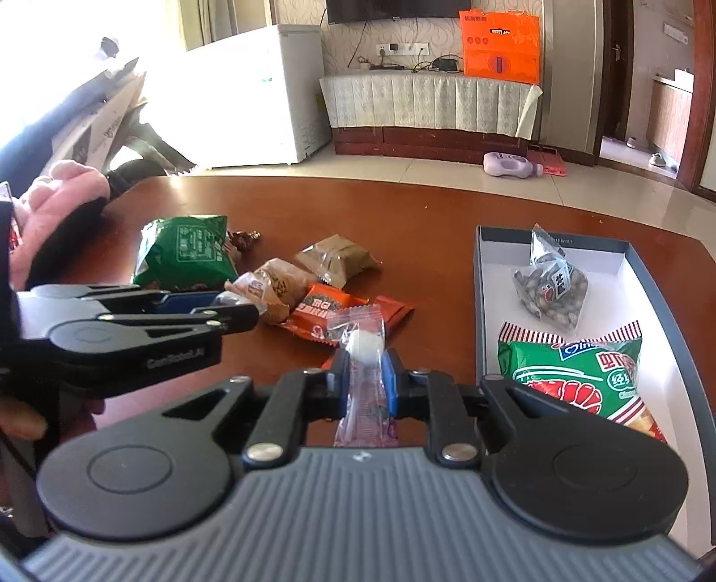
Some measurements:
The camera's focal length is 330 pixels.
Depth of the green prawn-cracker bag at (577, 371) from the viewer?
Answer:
Depth: 14.2 centimeters.
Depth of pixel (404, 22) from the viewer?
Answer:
Depth: 172.1 centimeters.
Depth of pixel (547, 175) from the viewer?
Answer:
Depth: 164.8 centimeters.
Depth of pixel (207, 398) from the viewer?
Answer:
Depth: 7.0 centimeters.
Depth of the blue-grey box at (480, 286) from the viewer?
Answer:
Depth: 23.7 centimeters.
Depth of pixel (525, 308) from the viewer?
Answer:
Depth: 26.2 centimeters.
